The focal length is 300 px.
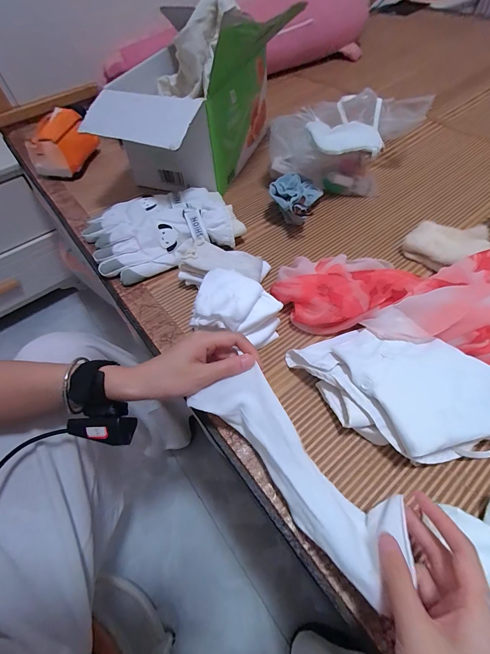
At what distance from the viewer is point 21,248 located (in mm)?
904

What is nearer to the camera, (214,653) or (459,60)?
(214,653)

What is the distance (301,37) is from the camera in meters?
0.893

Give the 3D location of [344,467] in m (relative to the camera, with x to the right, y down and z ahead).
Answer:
(0.108, 0.152, 0.324)

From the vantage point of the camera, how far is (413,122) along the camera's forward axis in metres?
0.593

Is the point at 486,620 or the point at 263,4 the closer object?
the point at 486,620

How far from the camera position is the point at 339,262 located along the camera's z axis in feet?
1.458

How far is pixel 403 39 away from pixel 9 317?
161.8cm

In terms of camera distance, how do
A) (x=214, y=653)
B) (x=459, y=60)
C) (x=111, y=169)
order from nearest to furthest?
1. (x=214, y=653)
2. (x=111, y=169)
3. (x=459, y=60)

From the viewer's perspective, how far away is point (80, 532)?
15.61 inches

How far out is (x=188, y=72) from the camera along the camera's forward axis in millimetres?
628

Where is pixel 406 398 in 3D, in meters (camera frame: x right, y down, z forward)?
(0.170, 0.075, 0.313)

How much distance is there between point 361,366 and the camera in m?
0.341

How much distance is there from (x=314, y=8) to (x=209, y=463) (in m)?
1.493

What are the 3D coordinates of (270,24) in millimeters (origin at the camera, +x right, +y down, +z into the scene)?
(41, -493, 486)

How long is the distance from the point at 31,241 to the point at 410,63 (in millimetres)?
1264

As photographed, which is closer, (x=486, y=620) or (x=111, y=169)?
(x=486, y=620)

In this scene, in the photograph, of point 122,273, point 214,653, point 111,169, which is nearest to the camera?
point 122,273

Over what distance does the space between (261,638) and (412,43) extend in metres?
1.650

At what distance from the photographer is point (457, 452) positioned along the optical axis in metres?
0.315

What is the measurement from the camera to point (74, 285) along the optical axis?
1115mm

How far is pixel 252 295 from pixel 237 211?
0.985 feet

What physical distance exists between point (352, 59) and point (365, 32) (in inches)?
6.61
